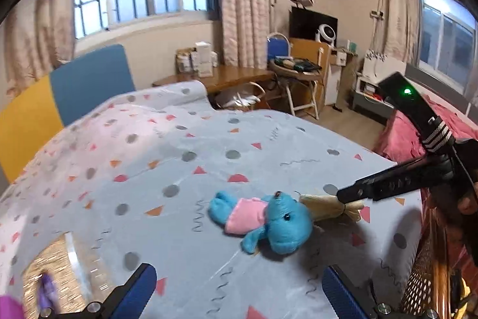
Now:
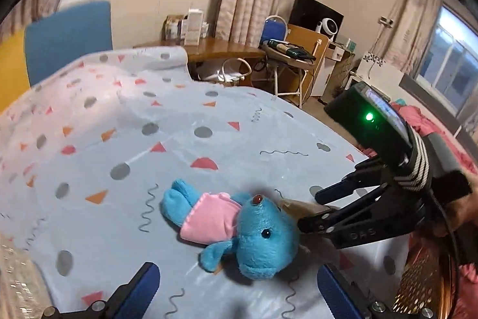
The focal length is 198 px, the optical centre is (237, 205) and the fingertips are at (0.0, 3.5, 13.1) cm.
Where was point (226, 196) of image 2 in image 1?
[257, 199]
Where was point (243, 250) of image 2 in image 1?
[271, 231]
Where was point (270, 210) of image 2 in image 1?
[288, 200]
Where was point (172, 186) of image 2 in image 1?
[216, 196]
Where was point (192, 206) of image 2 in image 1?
[233, 208]
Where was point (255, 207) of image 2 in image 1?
[276, 199]
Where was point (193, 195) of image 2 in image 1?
[232, 201]
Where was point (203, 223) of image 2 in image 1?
[242, 219]
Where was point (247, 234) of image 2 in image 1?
[273, 219]
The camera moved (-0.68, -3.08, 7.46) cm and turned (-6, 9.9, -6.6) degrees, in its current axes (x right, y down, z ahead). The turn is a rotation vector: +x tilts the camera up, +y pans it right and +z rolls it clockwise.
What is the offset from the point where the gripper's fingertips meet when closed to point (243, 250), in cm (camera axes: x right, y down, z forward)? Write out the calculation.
In image 1: (271, 231)
Lens distortion: small
Corrected for the turn = (271, 231) rotated by (6, -9.9, 6.6) degrees = (234, 212)
Disparity in y = 212 - 250 = -38 px
Pixels from centre = 212 - 205 = 7 px
Depth = (focal length * move down - pixels from centre * move ahead) / disparity = (198 * (-3.08) - 7 * 7.46) / (-38) = (-609.84 - 52.22) / (-38) = -662.06 / (-38) = 17.4 cm
Right of the camera = (x - centre x) * depth / focal length = (243 - 237) * 17.4 / 198 = 0.5 cm
Down from the camera = (y - centre y) * depth / focal length = (250 - 205) * 17.4 / 198 = 4.0 cm
Offset = (right, down, depth) - fingertips = (0.5, 4.0, 17.4) - (0.0, 3.5, 13.1) = (0.5, 0.5, 4.3) cm
Would closing now pinch that exact spot? no
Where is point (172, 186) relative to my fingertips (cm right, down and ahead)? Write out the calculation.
In image 1: (216, 196)
Lens distortion: small
Corrected for the turn = (216, 196) rotated by (6, -9.9, 6.6) degrees = (182, 170)
Disparity in y = 170 - 186 = -16 px
Pixels from centre = 170 - 205 = -35 px
Depth = (focal length * move down - pixels from centre * move ahead) / disparity = (198 * (-3.08) - (-35) * 7.46) / (-16) = (-609.84 - (-261.1)) / (-16) = -348.74 / (-16) = 21.8 cm
Right of the camera ≈ -7.4 cm
Down from the camera ≈ -2.3 cm
Offset = (right, down, depth) - fingertips = (-7.4, -2.3, 21.8) - (0.0, 3.5, 13.1) = (-7.4, -5.8, 8.7) cm
Would closing now pinch that exact spot? no
